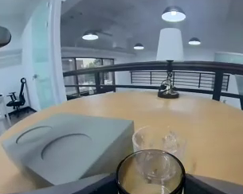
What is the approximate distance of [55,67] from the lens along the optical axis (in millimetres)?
1750

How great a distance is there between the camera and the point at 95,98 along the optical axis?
758 millimetres

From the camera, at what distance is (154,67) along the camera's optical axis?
1.006 m

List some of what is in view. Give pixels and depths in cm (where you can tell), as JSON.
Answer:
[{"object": "small table lamp", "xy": [169, 56], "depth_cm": 57.4}, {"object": "held cup", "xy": [150, 189]}, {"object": "tray", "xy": [68, 148], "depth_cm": 17.0}]

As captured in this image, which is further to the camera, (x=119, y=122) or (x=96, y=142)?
(x=119, y=122)

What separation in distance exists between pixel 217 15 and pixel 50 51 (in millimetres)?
5206

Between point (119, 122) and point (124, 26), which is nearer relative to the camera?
point (119, 122)

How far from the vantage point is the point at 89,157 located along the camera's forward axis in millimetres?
145

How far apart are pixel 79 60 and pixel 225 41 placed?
647.2cm

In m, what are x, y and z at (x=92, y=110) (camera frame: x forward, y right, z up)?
(0.509, -0.120, -0.056)

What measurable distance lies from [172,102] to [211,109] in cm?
19.2

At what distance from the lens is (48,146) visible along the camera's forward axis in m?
0.178

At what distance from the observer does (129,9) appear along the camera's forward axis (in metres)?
3.889

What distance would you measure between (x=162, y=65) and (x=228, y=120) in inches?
29.13

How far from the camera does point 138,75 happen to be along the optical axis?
22.607 feet

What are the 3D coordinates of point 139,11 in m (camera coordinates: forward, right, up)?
(3.971, 0.507, 3.090)

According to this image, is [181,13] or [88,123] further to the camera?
[181,13]

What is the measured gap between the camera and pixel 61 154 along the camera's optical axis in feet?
0.511
